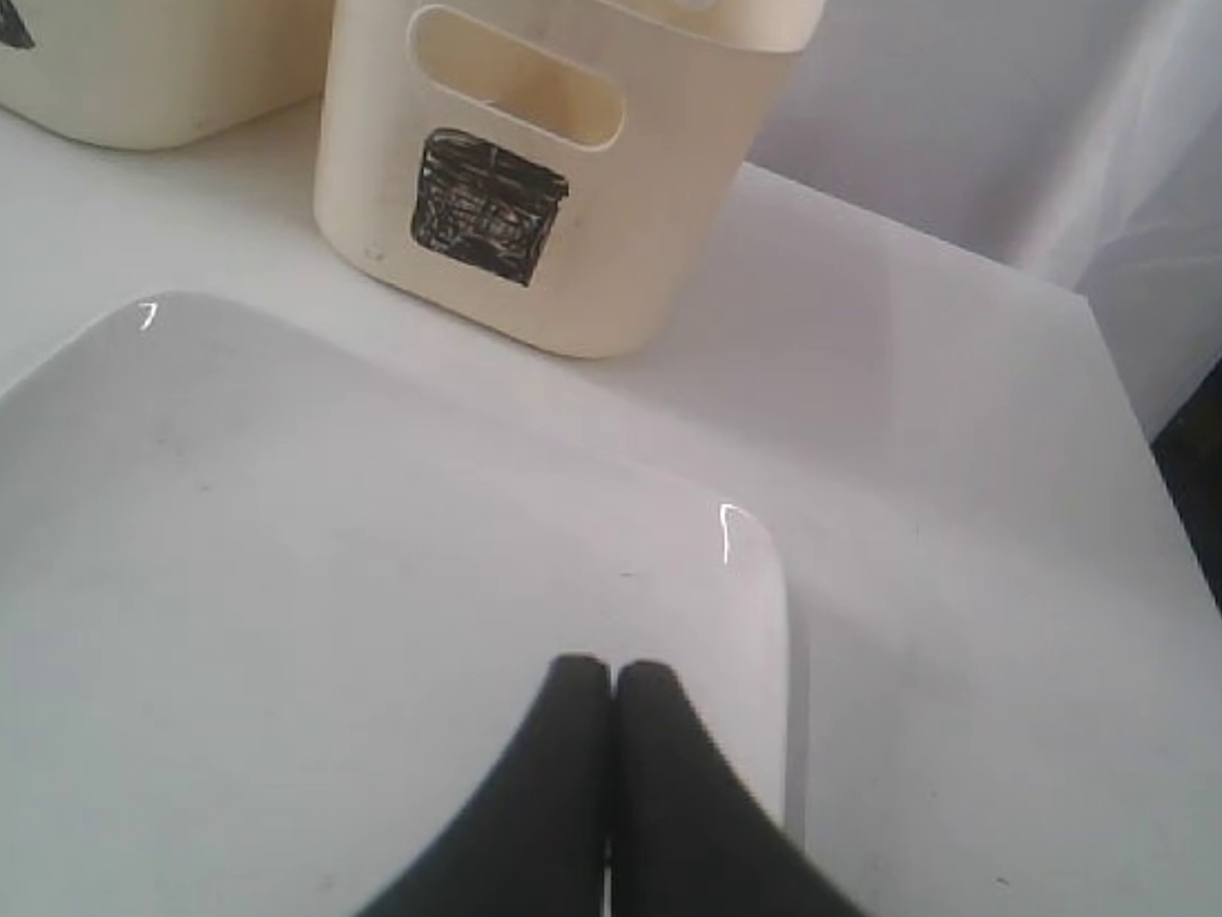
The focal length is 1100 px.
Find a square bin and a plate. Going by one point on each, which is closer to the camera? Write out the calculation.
Square bin: pixel (549, 155), depth ≈ 40.6 cm
Plate: pixel (241, 621), depth ≈ 31.5 cm
Comparison: 31.5 < 40.6
Answer: plate
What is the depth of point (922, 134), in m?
0.731
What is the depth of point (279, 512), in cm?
35.2
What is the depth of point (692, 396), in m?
0.485
